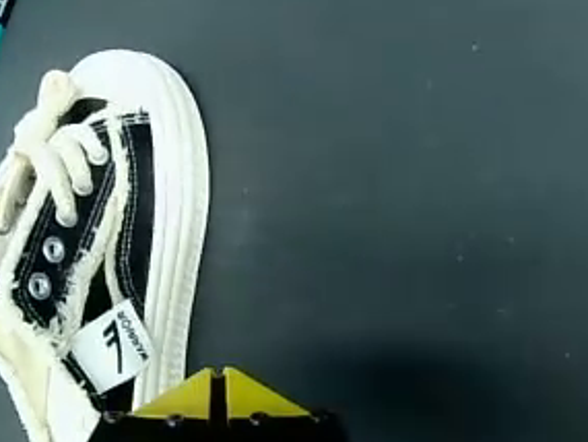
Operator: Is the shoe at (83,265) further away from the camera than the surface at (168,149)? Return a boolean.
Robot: false
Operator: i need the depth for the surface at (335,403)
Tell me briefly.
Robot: Around 18.6 centimeters.
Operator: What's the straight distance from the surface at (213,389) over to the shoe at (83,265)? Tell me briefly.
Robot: 10.7 centimeters
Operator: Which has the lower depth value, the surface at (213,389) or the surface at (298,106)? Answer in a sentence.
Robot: The nearer one is the surface at (213,389).
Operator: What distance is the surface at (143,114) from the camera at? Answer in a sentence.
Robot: Its depth is about 20.4 centimeters.
